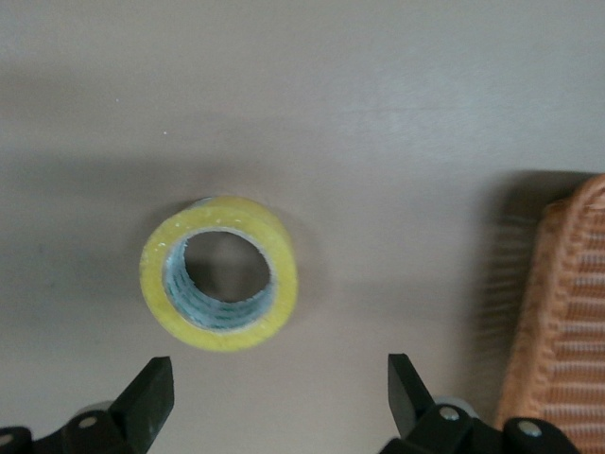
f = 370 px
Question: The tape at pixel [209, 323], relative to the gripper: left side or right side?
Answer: left

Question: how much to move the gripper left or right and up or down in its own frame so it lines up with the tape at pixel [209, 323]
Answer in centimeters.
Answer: left by 5.7 centimeters, down by 2.1 centimeters

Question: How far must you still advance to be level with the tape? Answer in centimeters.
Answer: approximately 10.0 centimeters

